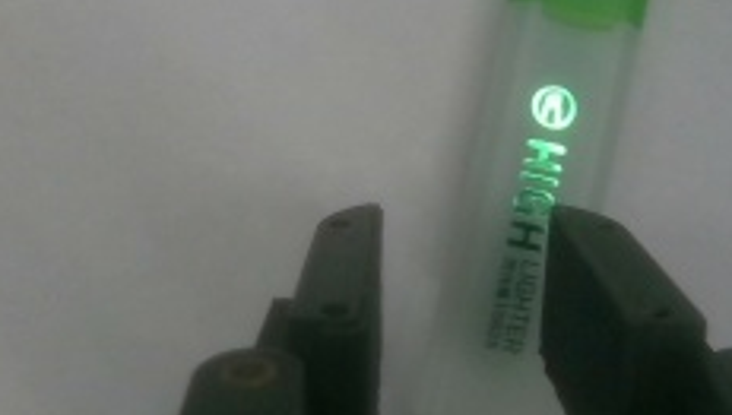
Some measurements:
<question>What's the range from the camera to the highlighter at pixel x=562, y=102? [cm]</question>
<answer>13.3 cm</answer>
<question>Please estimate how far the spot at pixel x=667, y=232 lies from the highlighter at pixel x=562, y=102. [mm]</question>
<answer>36 mm</answer>
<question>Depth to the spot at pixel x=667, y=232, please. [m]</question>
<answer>0.140 m</answer>
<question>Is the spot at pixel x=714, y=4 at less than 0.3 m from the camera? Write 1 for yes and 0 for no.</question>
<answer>1</answer>
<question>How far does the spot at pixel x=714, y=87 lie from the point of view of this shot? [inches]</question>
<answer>5.4 in</answer>
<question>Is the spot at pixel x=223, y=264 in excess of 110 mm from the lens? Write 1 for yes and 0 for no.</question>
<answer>1</answer>
